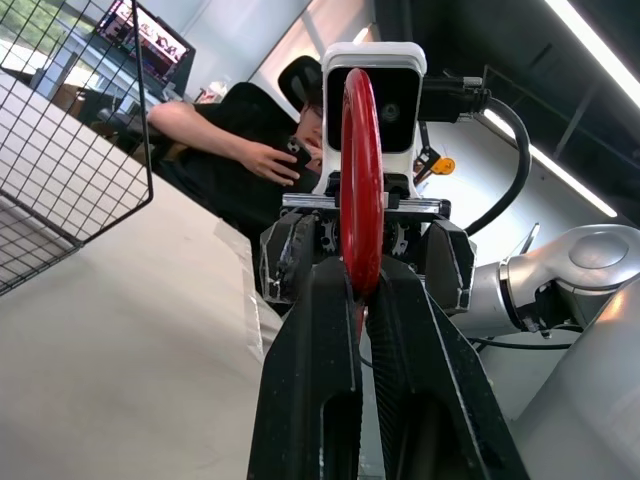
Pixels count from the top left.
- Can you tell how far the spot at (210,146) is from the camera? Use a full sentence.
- From the lens, the spot at (210,146) is about 916 millimeters away.
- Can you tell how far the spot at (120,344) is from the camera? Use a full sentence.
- From the lens, the spot at (120,344) is about 260 millimeters away.
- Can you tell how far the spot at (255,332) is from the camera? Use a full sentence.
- From the lens, the spot at (255,332) is about 409 millimeters away.
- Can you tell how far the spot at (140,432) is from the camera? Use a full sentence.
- From the lens, the spot at (140,432) is about 217 millimeters away.
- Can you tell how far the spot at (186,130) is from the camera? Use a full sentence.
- From the lens, the spot at (186,130) is about 917 millimeters away.
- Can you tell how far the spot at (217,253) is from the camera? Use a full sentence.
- From the lens, the spot at (217,253) is about 519 millimeters away.
